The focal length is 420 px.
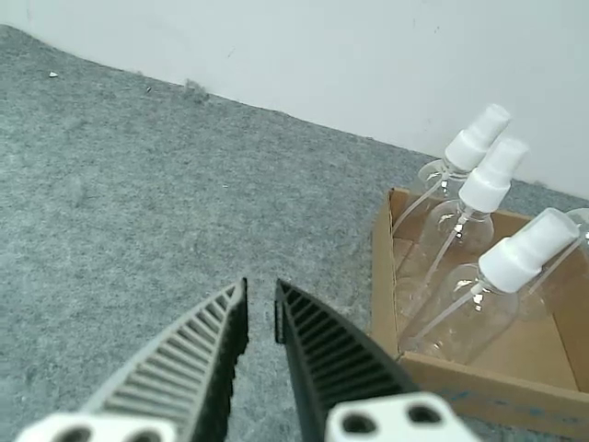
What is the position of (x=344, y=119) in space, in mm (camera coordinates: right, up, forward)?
(80, 141, 588)

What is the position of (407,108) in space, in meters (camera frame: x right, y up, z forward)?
(0.160, 0.149, 0.562)

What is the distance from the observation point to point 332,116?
1.929ft

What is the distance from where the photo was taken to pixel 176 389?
3.59 inches

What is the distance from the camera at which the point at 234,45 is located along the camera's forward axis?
53.8 centimetres

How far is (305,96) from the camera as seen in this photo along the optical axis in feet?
1.886

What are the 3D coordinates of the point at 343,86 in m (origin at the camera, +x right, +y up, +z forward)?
(0.074, 0.177, 0.554)

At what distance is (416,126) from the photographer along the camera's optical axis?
57.8 cm

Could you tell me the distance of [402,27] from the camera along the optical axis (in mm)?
489

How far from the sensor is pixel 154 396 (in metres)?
0.090

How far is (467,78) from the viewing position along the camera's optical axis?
0.518 m

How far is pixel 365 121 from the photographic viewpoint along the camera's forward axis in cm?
58.4
